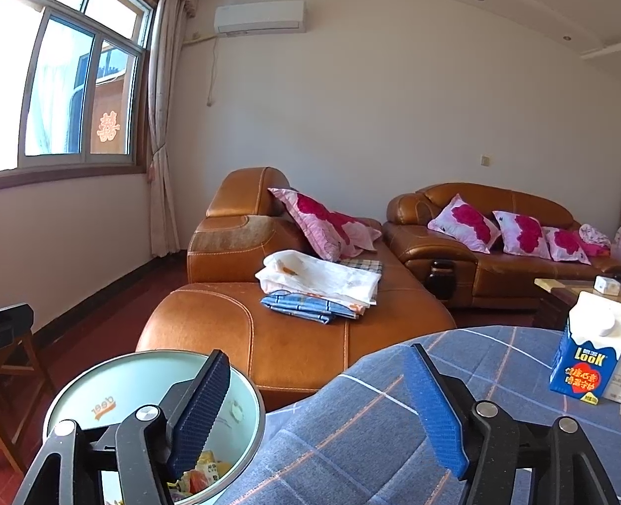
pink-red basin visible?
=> no
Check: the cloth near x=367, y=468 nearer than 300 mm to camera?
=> yes
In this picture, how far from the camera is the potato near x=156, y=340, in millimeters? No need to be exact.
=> not in the image
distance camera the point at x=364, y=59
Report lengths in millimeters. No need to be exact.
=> 2347
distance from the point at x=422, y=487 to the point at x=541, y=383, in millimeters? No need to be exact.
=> 210
